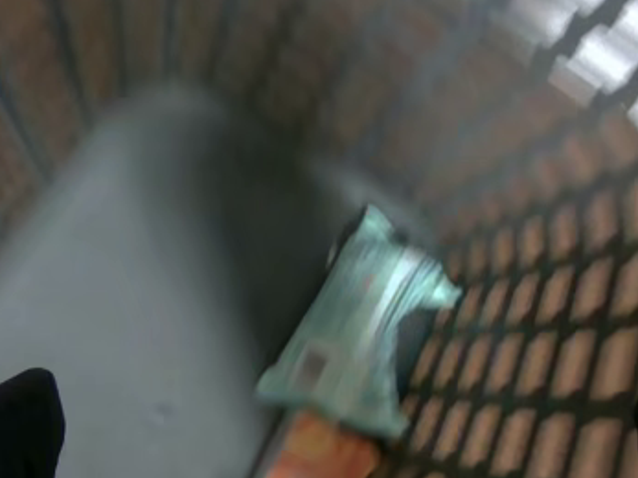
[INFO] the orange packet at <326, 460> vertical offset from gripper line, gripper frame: 7.4 inches down.
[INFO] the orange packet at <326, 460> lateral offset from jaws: 0.4 inches to the left.
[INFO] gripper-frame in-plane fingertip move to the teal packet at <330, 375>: 0.3 inches to the left, 6.3 inches down.
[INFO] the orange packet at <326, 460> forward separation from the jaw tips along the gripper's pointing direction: 5.8 inches.
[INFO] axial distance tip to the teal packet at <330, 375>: 7.0 inches.
